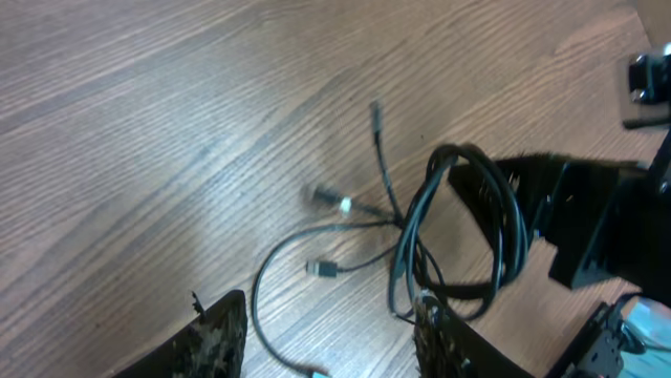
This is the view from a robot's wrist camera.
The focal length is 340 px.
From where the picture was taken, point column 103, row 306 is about 283 mm away.
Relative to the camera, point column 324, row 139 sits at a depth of 369 mm.
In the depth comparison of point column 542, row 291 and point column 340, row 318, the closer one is point column 340, row 318.
